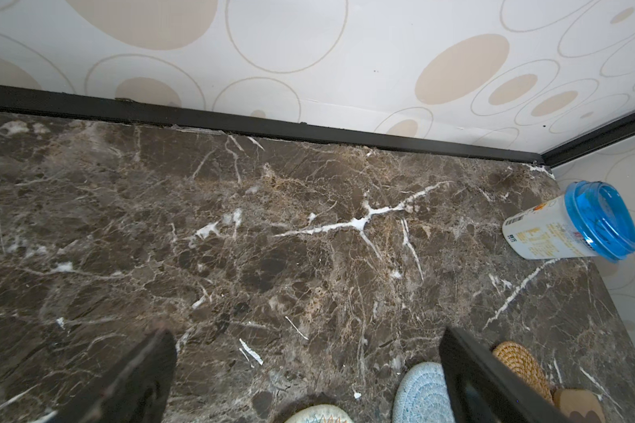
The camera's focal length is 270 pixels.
**Suppose you drive the end effector forward by 40 millimeters. Would you still come up short of the blue-grey woven coaster located at [422, 412]?
a: Yes
b: No**
a

**How far from the tips of my gripper is the blue lid located at [596, 208]?
a: 676 millimeters
b: 1132 millimeters
c: 403 millimeters**
c

**From the tips of the fingers, how far is it to the whitish woven coaster located at [326, 413]?
a: 366 millimeters
b: 170 millimeters
c: 789 millimeters
d: 79 millimeters**
b

**Does the blue-grey woven coaster located at [422, 412] lie on the left-hand or right-hand side of the gripper?
a: right
b: left**
a

**Quick one: in the hand's frame, is the blue-grey woven coaster located at [422, 412] up or down from the tool line, and how far?
a: down by 197 millimeters
b: up by 197 millimeters**
a

